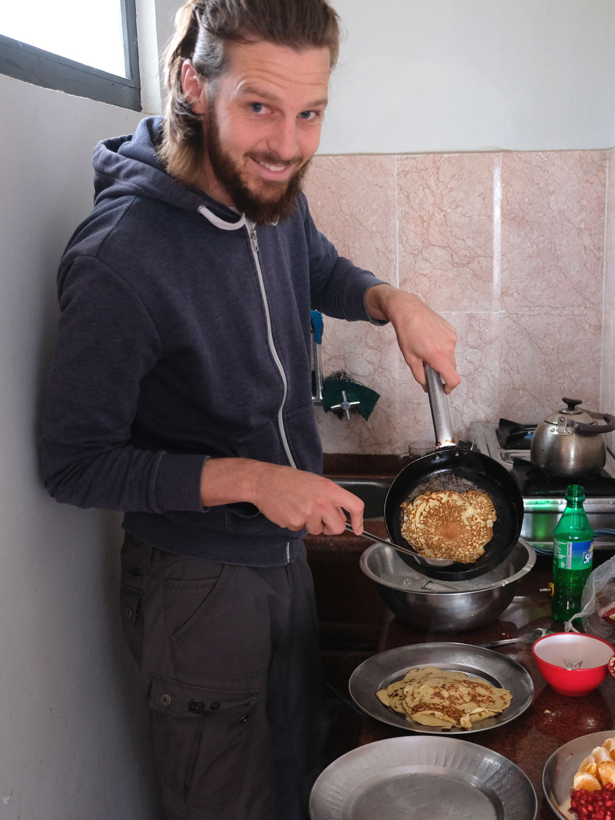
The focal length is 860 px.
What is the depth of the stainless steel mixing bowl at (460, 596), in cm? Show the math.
Opposite edges: (360, 566), (535, 561)
True span across the view ≈ 31.3 cm
Span in pixels = √((535 - 360)² + (566 - 561)²) = 175 px
Depth = focal length · true span / span in pixels = 860 · 31.3 / 175 = 153.8 cm
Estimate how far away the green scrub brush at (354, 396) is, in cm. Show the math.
Opposite edges: (322, 384), (373, 409)
True span across the view ≈ 16.3 cm
Span in pixels = √((373 - 322)² + (409 - 384)²) = 57 px
Depth = focal length · true span / span in pixels = 860 · 16.3 / 57 = 245.9 cm
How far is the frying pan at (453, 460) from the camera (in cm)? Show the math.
Opposite edges: (429, 365), (429, 577)
True span across the view ≈ 37.7 cm
Span in pixels = 577 - 365 = 212 px
Depth = focal length · true span / span in pixels = 860 · 37.7 / 212 = 152.9 cm
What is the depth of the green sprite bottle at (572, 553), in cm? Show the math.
Opposite edges: (572, 484), (567, 620)
True span across the view ≈ 25.2 cm
Span in pixels = √((572 - 567)² + (620 - 484)²) = 136 px
Depth = focal length · true span / span in pixels = 860 · 25.2 / 136 = 159.4 cm
